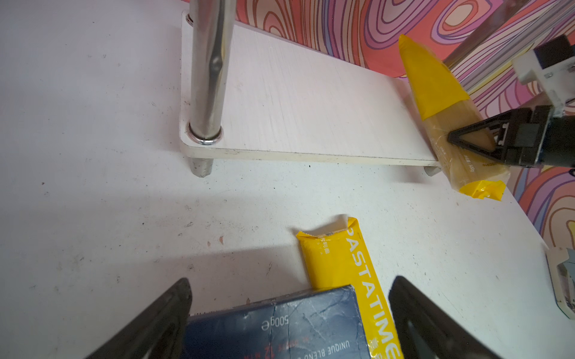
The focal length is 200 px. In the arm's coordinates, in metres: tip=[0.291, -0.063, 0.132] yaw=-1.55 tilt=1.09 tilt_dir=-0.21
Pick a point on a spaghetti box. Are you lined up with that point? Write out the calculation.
Spaghetti box: at (306, 324)
Spot straight below the gripper: (257, 299)
Gap right in the picture ≈ 0.036 m
Gap up in the picture ≈ -0.014 m
Picture right, in the arm's axes = (cos(yaw), sin(yaw)) = (cos(-1.55), sin(-1.55)) = (0.021, -1.000)
Picture up, in the arm's axes = (-sin(yaw), cos(yaw)) = (1.000, 0.021)
Move = gap right × picture right + gap up × picture up = 0.036 × (0.021, -1.000) + (-0.014) × (1.000, 0.021) = (-0.013, -0.036) m
Goal = tip + move = (0.291, -0.063) + (-0.013, -0.036) = (0.278, -0.099) m
Length of the move = √((-0.013)² + (-0.036)²) = 0.038 m
Lined up (within 0.02 m)? 0.038 ≥ 0.02, so no
